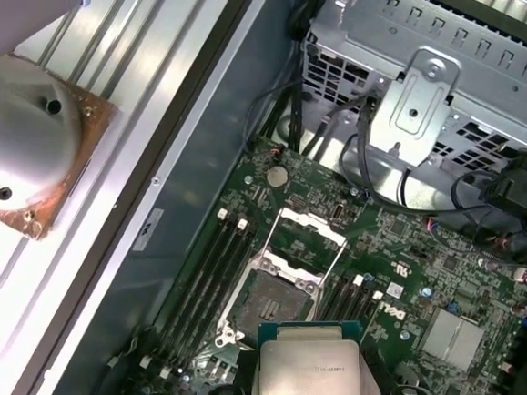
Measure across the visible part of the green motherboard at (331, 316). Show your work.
Actual size: about 29.7 cm
Edges: (193, 248), (484, 392)
Size in the image = sqrt((484 - 193)^2 + (392 - 248)^2) = 325 px
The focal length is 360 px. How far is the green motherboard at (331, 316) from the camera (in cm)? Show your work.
Depth = focal length * actual size / size in the image = 360 * 29.7 / 325 = 32.9 cm
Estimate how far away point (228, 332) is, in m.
0.327
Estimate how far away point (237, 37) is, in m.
0.199
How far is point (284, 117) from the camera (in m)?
0.366
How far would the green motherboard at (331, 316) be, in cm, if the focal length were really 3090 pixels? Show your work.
Depth = focal length * actual size / size in the image = 3090 * 29.7 / 325 = 282.4 cm
